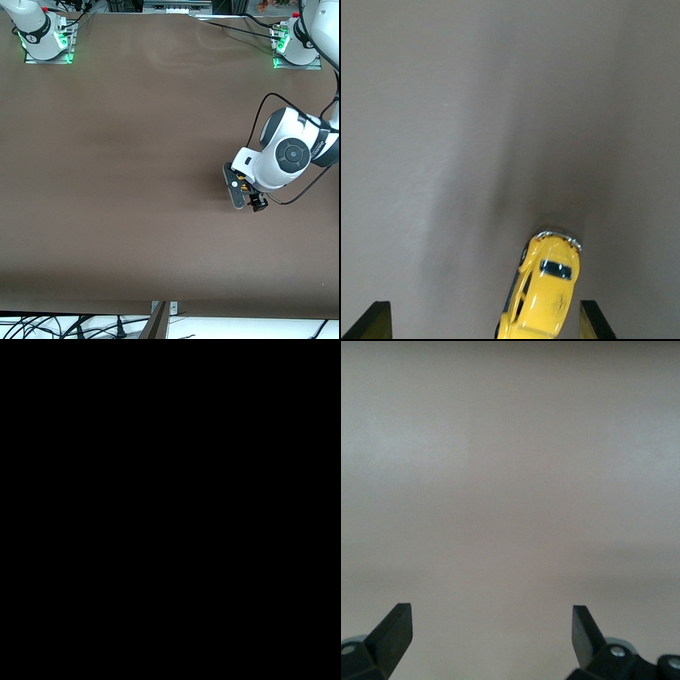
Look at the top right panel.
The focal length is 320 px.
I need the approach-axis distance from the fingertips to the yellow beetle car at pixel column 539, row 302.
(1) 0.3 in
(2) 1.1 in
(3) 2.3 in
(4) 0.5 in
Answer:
3
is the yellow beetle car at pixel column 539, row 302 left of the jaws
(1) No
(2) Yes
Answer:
1
